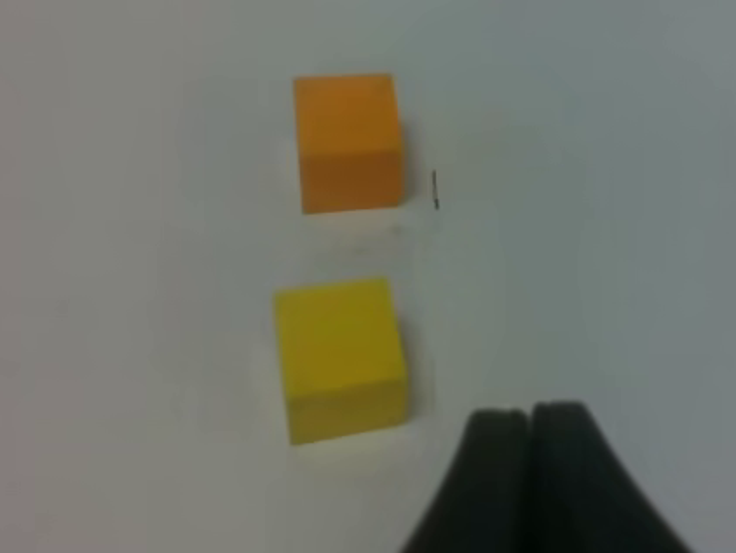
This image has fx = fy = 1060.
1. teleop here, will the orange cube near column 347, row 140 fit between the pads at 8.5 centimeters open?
yes
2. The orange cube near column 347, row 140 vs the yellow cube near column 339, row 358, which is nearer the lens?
yellow cube
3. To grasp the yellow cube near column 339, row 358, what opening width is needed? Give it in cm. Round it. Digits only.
4
